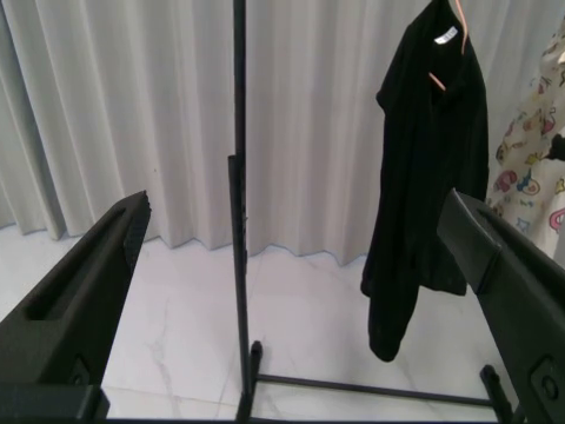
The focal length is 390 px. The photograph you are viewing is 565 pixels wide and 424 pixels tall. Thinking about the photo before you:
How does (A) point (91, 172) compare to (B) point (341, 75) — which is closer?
(B) point (341, 75)

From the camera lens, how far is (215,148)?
1.517 m

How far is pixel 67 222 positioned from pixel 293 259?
105.5 cm

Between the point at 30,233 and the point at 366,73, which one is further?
the point at 30,233

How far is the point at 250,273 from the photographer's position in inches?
62.89

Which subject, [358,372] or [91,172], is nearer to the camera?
[358,372]

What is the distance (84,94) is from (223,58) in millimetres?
568

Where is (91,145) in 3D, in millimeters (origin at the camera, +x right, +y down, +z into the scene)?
(-786, -274, 1536)

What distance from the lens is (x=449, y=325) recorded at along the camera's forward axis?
4.607 feet

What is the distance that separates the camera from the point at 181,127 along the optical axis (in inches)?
59.01

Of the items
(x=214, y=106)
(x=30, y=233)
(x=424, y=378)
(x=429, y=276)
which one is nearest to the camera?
(x=429, y=276)

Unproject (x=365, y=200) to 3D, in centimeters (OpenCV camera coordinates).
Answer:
(33.6, -4.5, 157.7)

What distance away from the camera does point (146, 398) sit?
1.086 metres

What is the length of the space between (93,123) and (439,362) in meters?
1.541

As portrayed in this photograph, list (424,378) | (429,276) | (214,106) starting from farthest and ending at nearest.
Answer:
1. (214,106)
2. (424,378)
3. (429,276)

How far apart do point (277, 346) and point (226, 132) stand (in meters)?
0.817

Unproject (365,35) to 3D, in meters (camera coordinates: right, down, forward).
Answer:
(0.266, -0.566, 1.242)

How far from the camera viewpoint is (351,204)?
5.079ft

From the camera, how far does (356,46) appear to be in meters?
1.270

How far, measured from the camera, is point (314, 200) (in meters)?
1.605

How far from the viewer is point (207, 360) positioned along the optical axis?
1204mm

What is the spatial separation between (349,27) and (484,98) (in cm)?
80.6

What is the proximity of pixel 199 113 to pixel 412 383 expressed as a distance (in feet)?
3.844
